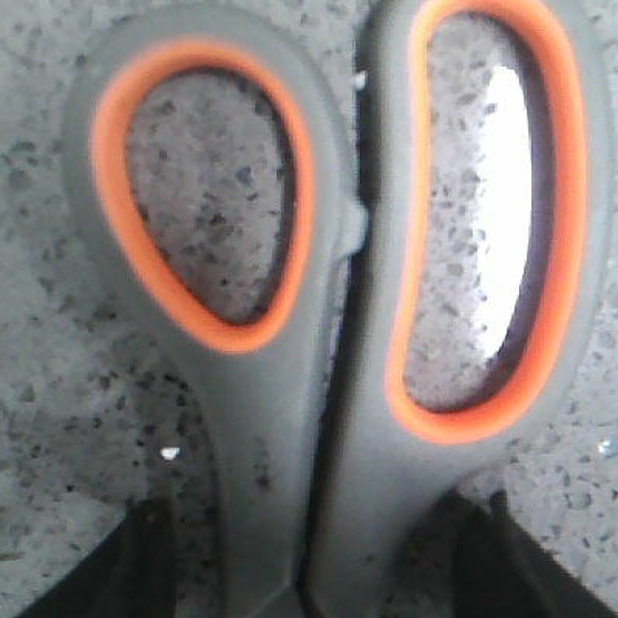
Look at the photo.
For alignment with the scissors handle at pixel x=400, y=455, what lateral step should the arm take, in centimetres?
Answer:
1.2 right
